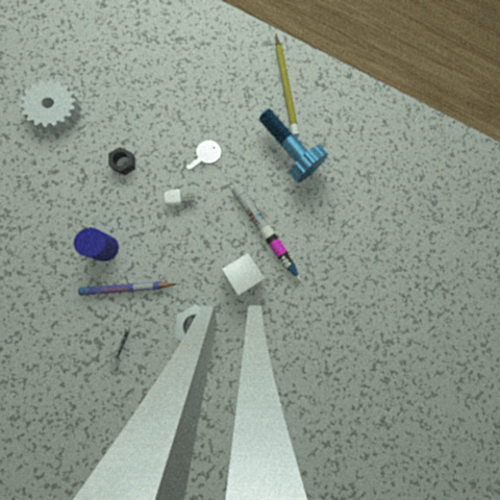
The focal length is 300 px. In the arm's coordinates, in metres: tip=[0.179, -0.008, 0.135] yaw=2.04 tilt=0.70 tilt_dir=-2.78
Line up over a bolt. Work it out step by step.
Bolt: at (120, 348)
Where the gripper would land, going straight down: (238, 307)
Offset right in the picture ≈ -0.121 m
Offset up in the picture ≈ -0.043 m
Picture right, in the arm's axes = (cos(yaw), sin(yaw)) = (cos(2.04), sin(2.04)) = (-0.452, 0.892)
Picture up, in the arm's axes = (-sin(yaw), cos(yaw)) = (-0.892, -0.452)
Move = offset right × picture right + offset up × picture up = -0.121 × (-0.452, 0.892) + (-0.043) × (-0.892, -0.452) = (0.093, -0.088) m
New position = tip + move = (0.179, -0.008) + (0.093, -0.088) = (0.272, -0.096) m
Length of the move = √(0.093² + (-0.088)²) = 0.128 m
Already lined up (within 0.02 m)? 0.128 ≥ 0.02, so no
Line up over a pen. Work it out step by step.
Pen: at (123, 288)
Where the gripper would land, going straight down: (238, 307)
Offset right in the picture ≈ -0.123 m
Offset up in the picture ≈ 0.020 m
Picture right, in the arm's axes = (cos(yaw), sin(yaw)) = (cos(2.04), sin(2.04)) = (-0.452, 0.892)
Picture up, in the arm's axes = (-sin(yaw), cos(yaw)) = (-0.892, -0.452)
Move = offset right × picture right + offset up × picture up = -0.123 × (-0.452, 0.892) + 0.020 × (-0.892, -0.452) = (0.038, -0.119) m
New position = tip + move = (0.179, -0.008) + (0.038, -0.119) = (0.217, -0.127) m
Length of the move = √(0.038² + (-0.119)²) = 0.125 m
Already lined up (within 0.02 m)? 0.125 ≥ 0.02, so no
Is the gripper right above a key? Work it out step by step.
Key: at (206, 154)
Where the gripper would land, going straight down: (238, 307)
Offset right in the picture ≈ -0.043 m
Offset up in the picture ≈ 0.181 m
Picture right, in the arm's axes = (cos(yaw), sin(yaw)) = (cos(2.04), sin(2.04)) = (-0.452, 0.892)
Picture up, in the arm's axes = (-sin(yaw), cos(yaw)) = (-0.892, -0.452)
Move = offset right × picture right + offset up × picture up = -0.043 × (-0.452, 0.892) + 0.181 × (-0.892, -0.452) = (-0.142, -0.120) m
New position = tip + move = (0.179, -0.008) + (-0.142, -0.120) = (0.037, -0.128) m
Length of the move = √((-0.142)² + (-0.120)²) = 0.186 m
Lined up (within 0.02 m)? 0.186 ≥ 0.02, so no
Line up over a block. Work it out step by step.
Block: at (243, 274)
Where the gripper would land, going straight down: (238, 307)
Offset right in the picture ≈ 0.005 m
Offset up in the picture ≈ 0.034 m
Picture right, in the arm's axes = (cos(yaw), sin(yaw)) = (cos(2.04), sin(2.04)) = (-0.452, 0.892)
Picture up, in the arm's axes = (-sin(yaw), cos(yaw)) = (-0.892, -0.452)
Move = offset right × picture right + offset up × picture up = 0.005 × (-0.452, 0.892) + 0.034 × (-0.892, -0.452) = (-0.033, -0.011) m
New position = tip + move = (0.179, -0.008) + (-0.033, -0.011) = (0.146, -0.019) m
Length of the move = √((-0.033)² + (-0.011)²) = 0.035 m
Already lined up (within 0.02 m)? 0.035 ≥ 0.02, so no
